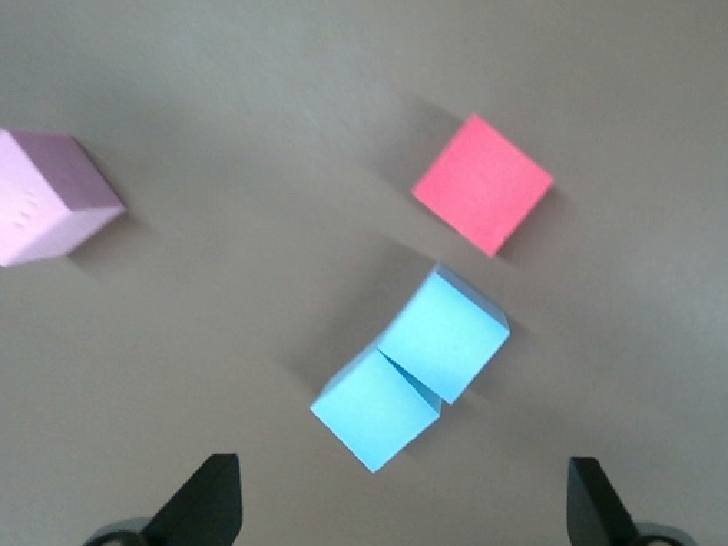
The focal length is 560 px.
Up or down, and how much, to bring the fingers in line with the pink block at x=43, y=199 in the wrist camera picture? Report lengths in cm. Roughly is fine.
up by 9 cm
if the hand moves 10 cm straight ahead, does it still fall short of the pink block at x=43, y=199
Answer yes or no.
yes
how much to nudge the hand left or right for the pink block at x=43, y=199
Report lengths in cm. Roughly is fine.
left by 23 cm
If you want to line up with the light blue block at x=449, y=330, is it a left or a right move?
right
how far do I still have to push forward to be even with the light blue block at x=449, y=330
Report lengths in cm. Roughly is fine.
18 cm
